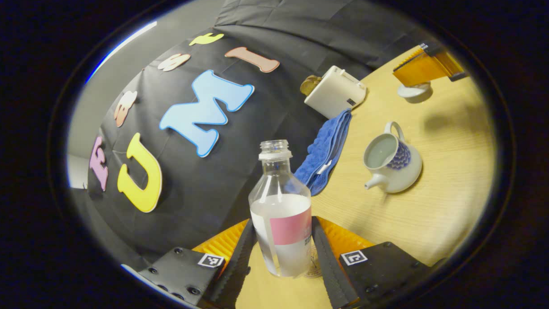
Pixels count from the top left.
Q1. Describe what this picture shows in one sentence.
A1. A gripper with orange-backed dark jaws is at a clear bottle with a pink and white label on a wooden table, with a small teapot, a blue cloth and a dark backdrop with colorful letters around it.

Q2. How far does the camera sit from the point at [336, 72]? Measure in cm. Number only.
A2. 39.5

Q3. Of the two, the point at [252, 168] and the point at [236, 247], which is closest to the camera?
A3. point at [236, 247]

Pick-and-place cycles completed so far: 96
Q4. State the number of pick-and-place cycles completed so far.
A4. 96 cycles

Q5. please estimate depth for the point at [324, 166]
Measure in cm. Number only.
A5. 39.2

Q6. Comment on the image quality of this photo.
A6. It is a slightly soft, fisheye-distorted image with dark edges, but the scene is well lit.

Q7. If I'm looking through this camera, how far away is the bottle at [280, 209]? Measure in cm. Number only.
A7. 10.5

